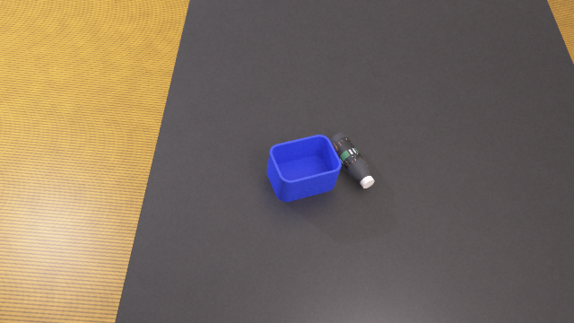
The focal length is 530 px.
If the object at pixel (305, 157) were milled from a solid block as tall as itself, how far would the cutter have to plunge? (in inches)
approx. 2.9 inches

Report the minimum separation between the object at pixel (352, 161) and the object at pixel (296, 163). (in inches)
approx. 1.1 inches

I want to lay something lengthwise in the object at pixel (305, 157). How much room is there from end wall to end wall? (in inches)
approx. 5.3 inches

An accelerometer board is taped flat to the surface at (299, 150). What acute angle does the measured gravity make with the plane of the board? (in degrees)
approx. 0 deg

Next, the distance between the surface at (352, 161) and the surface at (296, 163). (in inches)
approx. 5.2 inches

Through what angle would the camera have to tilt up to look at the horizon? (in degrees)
approx. 53 deg

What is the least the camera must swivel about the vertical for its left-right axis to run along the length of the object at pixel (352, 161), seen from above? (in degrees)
approx. 62 deg

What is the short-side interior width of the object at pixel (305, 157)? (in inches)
approx. 3.7 inches

